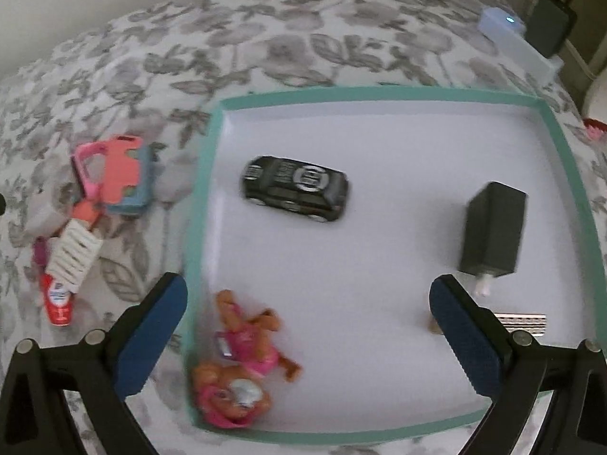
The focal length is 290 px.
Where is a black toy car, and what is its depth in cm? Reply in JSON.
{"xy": [296, 190], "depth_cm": 17.7}
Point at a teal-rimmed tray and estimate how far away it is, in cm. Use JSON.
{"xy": [377, 93], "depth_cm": 21.0}
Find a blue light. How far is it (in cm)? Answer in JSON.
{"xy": [503, 25], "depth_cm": 24.4}
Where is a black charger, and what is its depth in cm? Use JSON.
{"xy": [494, 235], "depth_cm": 13.9}
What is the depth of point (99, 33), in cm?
38.8
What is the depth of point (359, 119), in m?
0.23
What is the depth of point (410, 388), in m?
0.14
